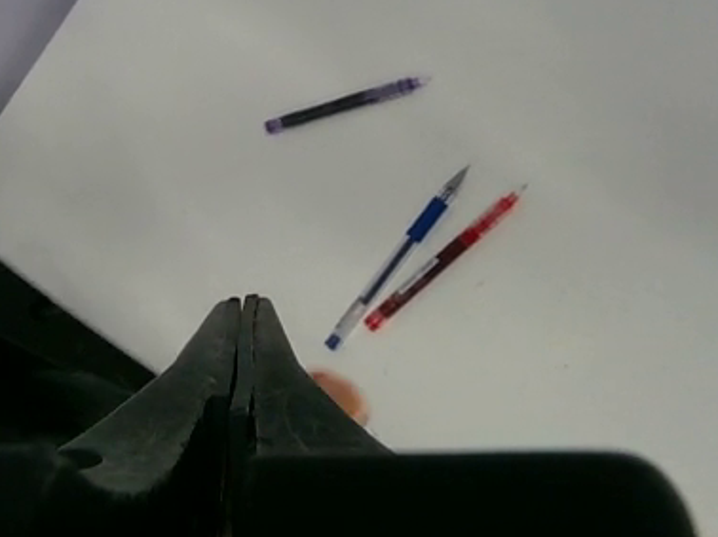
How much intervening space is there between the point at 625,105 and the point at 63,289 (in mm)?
430

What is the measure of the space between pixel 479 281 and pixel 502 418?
0.076 meters

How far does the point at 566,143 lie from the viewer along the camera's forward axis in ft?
1.414

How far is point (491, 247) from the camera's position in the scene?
43.8 cm

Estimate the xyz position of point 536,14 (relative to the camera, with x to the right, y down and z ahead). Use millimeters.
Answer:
(106, -153, 455)

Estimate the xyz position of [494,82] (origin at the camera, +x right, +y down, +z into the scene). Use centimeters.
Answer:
(8.1, -11.2, 45.8)

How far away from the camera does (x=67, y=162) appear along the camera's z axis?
615mm

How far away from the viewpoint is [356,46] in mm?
507

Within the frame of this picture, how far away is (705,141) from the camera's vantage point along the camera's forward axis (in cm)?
40.0

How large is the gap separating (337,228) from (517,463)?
452 millimetres

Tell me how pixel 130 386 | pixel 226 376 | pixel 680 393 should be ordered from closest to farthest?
pixel 226 376 → pixel 130 386 → pixel 680 393

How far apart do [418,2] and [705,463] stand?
315 mm

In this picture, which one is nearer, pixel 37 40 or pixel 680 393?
pixel 680 393

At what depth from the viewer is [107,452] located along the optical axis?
0.245 feet

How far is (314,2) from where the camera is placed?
0.531 metres

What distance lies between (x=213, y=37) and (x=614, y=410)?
1.275 ft

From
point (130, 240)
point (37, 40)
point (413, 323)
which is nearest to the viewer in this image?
point (413, 323)

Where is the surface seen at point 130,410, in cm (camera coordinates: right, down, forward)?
(-2.8, 1.7, 9.0)

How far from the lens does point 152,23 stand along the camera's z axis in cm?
60.3

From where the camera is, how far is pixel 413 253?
0.458 metres

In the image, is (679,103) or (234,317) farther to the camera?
(679,103)

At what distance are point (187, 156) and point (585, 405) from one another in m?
0.327

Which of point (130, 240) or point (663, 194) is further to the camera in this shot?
point (130, 240)
